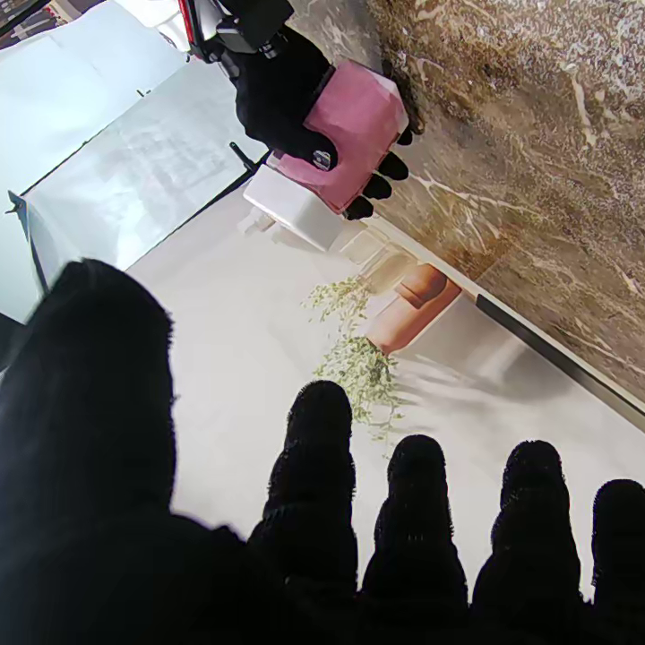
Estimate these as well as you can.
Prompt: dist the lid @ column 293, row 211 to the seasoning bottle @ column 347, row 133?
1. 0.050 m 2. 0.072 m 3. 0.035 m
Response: 2.

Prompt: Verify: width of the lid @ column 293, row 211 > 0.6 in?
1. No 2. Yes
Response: 2.

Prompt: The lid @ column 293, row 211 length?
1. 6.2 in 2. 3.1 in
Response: 2.

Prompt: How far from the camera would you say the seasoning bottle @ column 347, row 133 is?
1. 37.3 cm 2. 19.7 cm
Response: 1.

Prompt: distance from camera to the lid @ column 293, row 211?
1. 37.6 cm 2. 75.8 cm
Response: 1.

